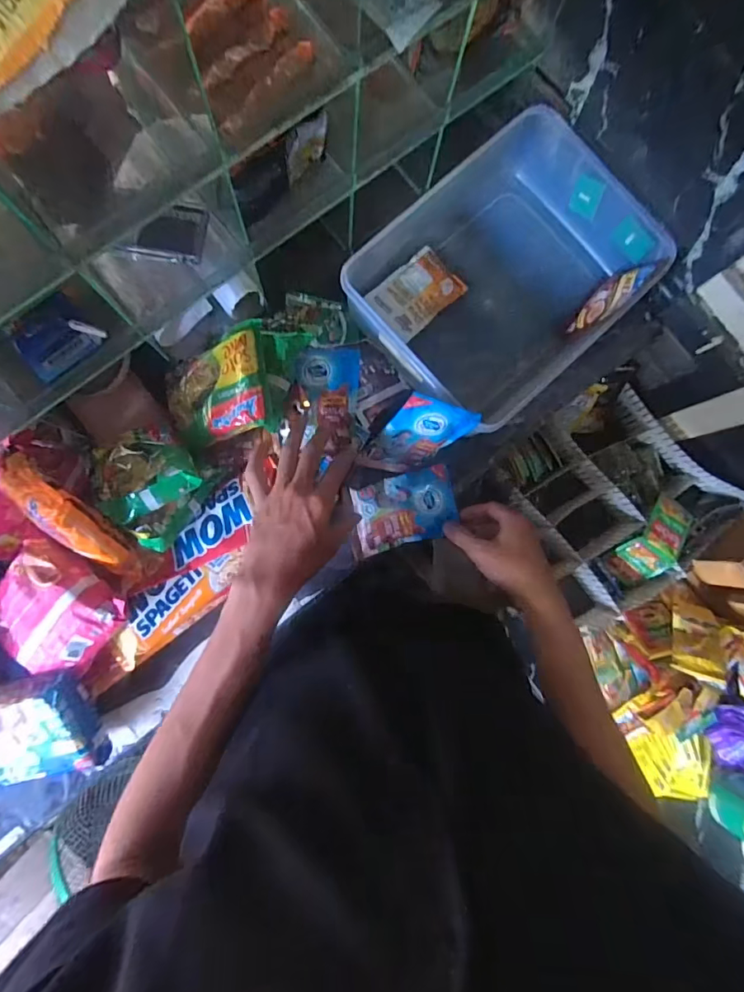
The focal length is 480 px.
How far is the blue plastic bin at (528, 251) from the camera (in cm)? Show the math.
Opposite edges: (396, 370), (610, 170)
Physical size ≈ 36.5 cm
Apparent size = √((610 − 396)² + (370 − 170)²) = 293 px
Depth = focal length × physical size ÷ apparent size = 480 × 36.5 ÷ 293 = 59.8 cm
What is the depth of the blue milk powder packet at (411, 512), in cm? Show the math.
Opposite edges: (355, 529), (456, 501)
Physical size ≈ 12.6 cm
Apparent size = √((456 − 355)² + (529 − 501)²) = 105 px
Depth = focal length × physical size ÷ apparent size = 480 × 12.6 ÷ 105 = 57.6 cm
